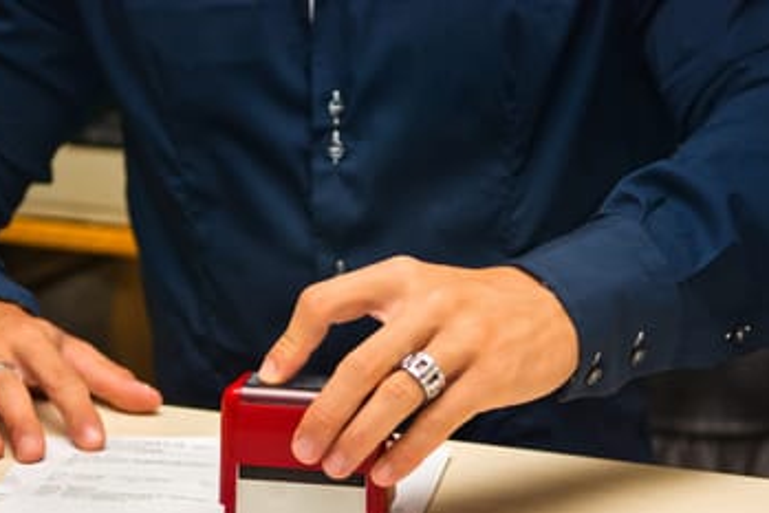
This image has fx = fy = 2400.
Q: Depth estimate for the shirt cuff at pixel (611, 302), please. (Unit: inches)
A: Roughly 46.9 in
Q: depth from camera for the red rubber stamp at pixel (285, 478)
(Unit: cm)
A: Roughly 113.4 cm
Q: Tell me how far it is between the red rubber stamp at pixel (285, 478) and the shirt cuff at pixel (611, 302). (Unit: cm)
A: Roughly 19.1 cm
